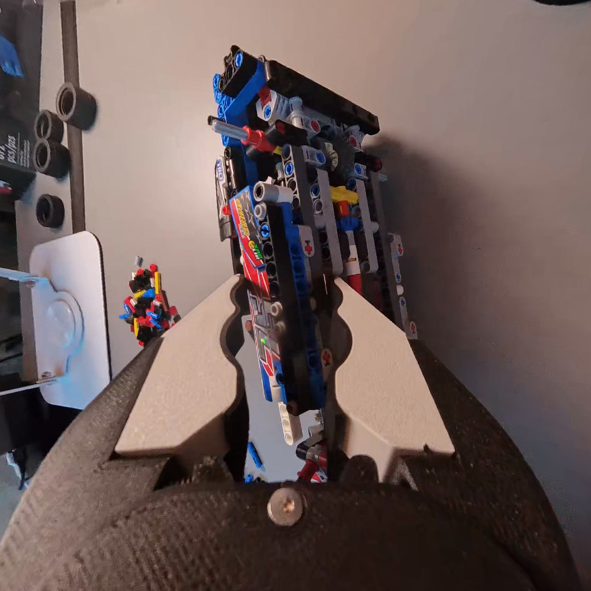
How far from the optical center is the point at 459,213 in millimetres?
198

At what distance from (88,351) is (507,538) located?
0.44m

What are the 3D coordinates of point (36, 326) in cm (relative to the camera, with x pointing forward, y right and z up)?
(41.3, -37.7, -4.7)

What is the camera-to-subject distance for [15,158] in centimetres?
39.0

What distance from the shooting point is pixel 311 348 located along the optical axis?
130 mm

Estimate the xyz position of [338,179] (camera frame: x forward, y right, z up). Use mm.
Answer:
(163, 23, 62)

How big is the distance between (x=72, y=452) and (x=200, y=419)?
26mm

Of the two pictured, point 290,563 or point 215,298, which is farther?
point 215,298

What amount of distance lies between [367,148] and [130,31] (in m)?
0.31

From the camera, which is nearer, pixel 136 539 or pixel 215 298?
pixel 136 539

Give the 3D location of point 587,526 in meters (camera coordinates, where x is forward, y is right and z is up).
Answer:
(0.169, 0.168, -0.134)

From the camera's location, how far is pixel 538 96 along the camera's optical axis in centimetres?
18.2

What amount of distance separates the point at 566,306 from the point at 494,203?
0.07 meters

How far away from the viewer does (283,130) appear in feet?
0.44

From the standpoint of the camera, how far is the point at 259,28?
260 mm

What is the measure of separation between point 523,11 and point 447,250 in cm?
14.3

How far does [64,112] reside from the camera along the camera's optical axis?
351 millimetres

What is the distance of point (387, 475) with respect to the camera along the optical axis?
6.4cm

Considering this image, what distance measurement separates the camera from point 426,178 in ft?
0.68

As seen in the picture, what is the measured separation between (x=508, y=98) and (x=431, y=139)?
0.145 ft
